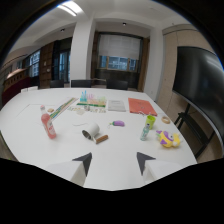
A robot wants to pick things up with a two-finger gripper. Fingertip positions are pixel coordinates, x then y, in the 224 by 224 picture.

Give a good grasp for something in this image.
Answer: [[142, 125], [151, 131]]

